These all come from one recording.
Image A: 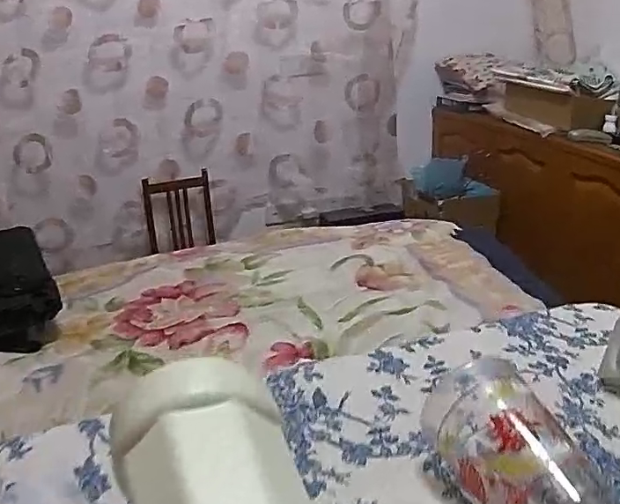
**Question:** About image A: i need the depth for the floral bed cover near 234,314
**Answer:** 3.5 feet

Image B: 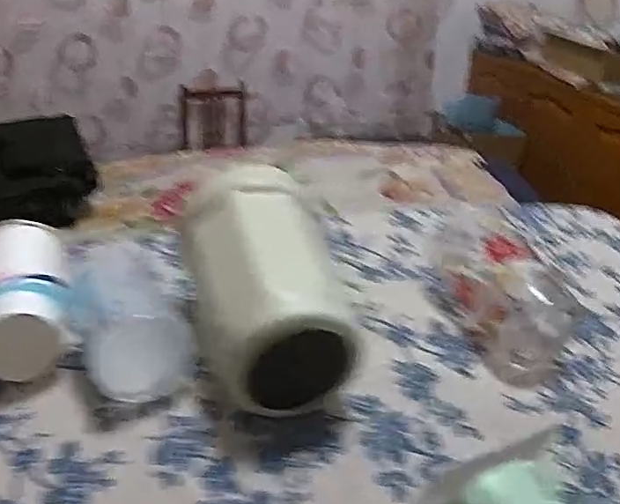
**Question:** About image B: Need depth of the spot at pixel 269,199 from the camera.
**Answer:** 1.0 feet

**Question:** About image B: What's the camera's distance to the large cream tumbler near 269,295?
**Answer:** 0.8 feet

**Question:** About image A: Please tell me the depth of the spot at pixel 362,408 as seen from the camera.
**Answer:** 1.1 feet

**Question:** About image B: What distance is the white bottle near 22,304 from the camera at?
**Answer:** 0.9 feet

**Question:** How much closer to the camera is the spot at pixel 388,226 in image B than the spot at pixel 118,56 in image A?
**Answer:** 4.2 feet

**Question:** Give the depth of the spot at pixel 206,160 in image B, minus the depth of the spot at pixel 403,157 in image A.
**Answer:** -2.9 feet

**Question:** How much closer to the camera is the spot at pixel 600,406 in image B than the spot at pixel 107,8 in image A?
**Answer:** 4.6 feet

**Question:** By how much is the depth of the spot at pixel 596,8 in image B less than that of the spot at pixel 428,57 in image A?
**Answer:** 1.2 feet

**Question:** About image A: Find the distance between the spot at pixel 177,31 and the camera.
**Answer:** 5.9 feet

